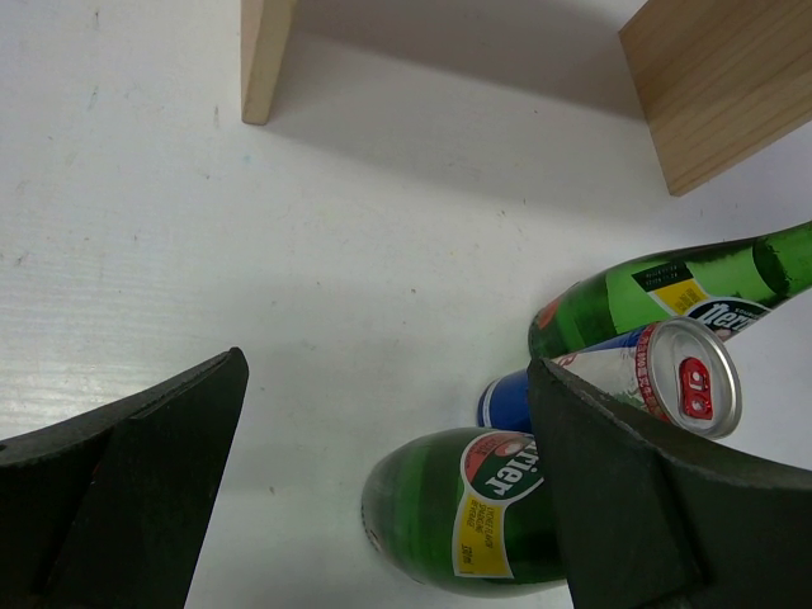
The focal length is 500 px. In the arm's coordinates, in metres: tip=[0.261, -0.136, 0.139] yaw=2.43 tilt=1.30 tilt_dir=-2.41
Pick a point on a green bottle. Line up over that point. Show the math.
Green bottle: pixel (454, 506)
Spot straight below the gripper: (290, 428)
Error right in the picture ≈ 0.041 m
Error up in the picture ≈ -0.038 m
Picture right, in the arm's axes = (cos(yaw), sin(yaw)) = (cos(2.43), sin(2.43)) = (-0.757, 0.653)
Picture up, in the arm's axes = (-sin(yaw), cos(yaw)) = (-0.653, -0.757)
Move = error right × picture right + error up × picture up = 0.041 × (-0.757, 0.653) + (-0.038) × (-0.653, -0.757) = (-0.006, 0.056) m
Target = tip + move = (0.261, -0.136) + (-0.006, 0.056) = (0.255, -0.080) m
Distance to move = √((-0.006)² + 0.056²) = 0.056 m
Lined up already (within 0.02 m)? 0.056 ≥ 0.02, so no
